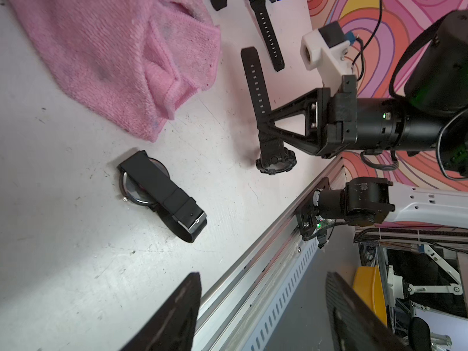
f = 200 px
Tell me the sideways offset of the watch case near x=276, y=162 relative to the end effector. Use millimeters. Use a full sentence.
Centering the tool tip on the watch case near x=276, y=162 calls for a sideways translation of 20 millimeters to the right.
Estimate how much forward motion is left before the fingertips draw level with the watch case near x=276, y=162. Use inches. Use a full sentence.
The fingertips would draw even with the watch case near x=276, y=162 after a forward move of 7.0 inches.
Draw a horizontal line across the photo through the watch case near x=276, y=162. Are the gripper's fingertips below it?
Yes.
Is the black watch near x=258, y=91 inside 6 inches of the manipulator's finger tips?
No
